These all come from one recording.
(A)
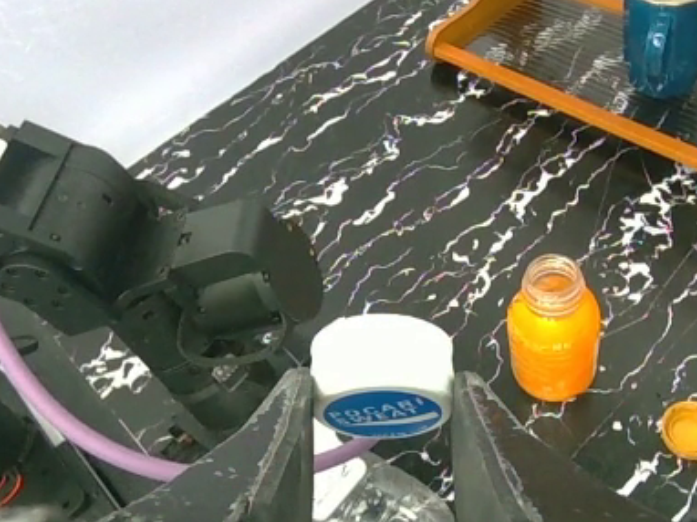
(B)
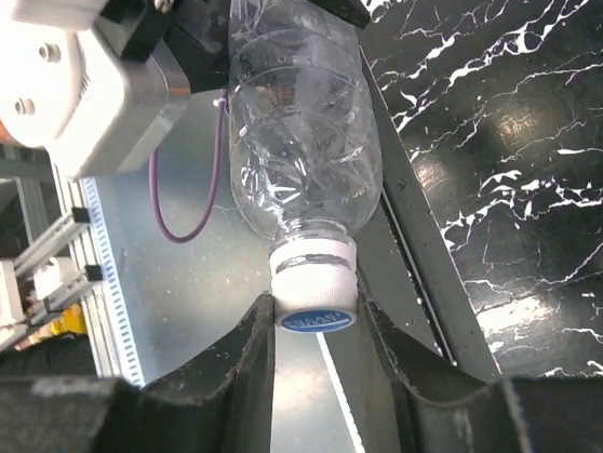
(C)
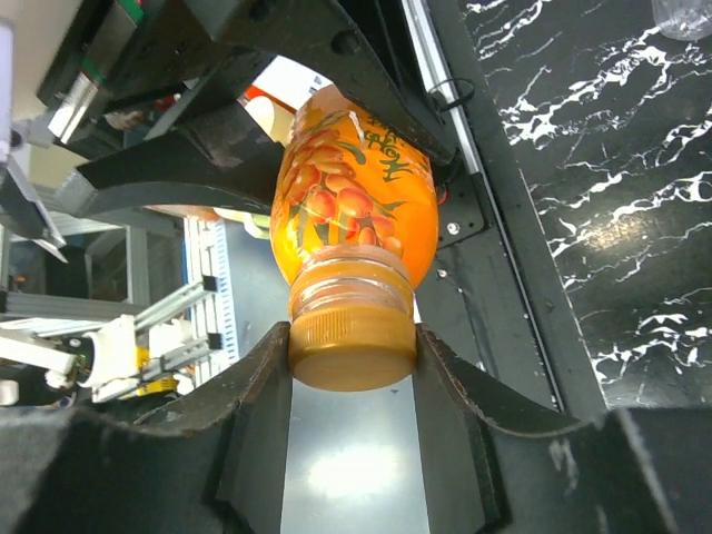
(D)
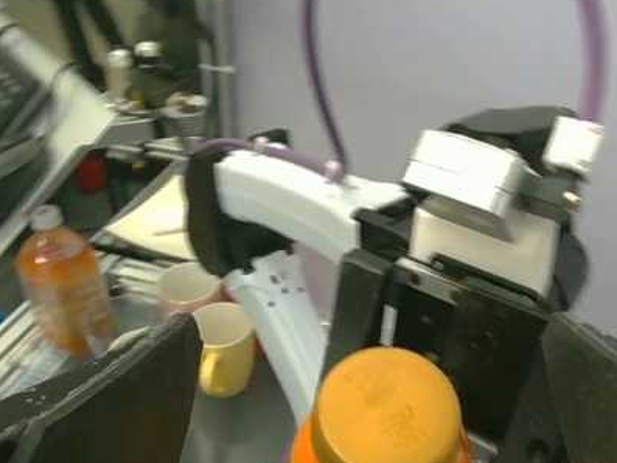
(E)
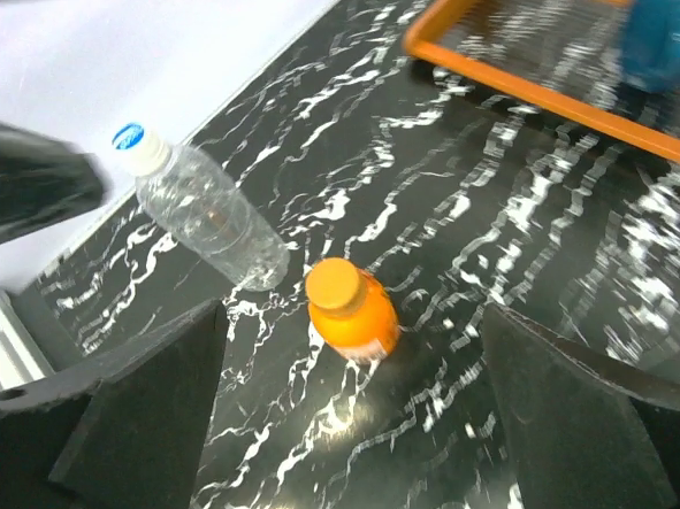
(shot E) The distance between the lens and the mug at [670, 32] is 35.1 cm.
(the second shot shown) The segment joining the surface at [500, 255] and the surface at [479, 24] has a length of 21.2 cm.
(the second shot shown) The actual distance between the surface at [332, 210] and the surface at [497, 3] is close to 33.6 cm.
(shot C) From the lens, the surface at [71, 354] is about 83.2 cm away.
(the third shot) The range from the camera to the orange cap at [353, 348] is 12.1 cm.
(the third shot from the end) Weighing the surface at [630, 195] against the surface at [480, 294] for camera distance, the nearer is the surface at [630, 195].
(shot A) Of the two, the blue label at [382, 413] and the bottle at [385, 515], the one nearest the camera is the blue label.
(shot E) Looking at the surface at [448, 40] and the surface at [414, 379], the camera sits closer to the surface at [414, 379].
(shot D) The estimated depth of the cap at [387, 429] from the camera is 15.4 cm.
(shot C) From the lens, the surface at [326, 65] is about 13.0 cm away.
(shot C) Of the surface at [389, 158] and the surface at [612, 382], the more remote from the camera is the surface at [612, 382].
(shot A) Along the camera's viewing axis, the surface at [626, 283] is 57.6 cm out.
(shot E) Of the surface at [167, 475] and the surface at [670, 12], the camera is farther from the surface at [670, 12].
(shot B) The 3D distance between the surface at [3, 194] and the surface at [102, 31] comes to 269.5 cm.
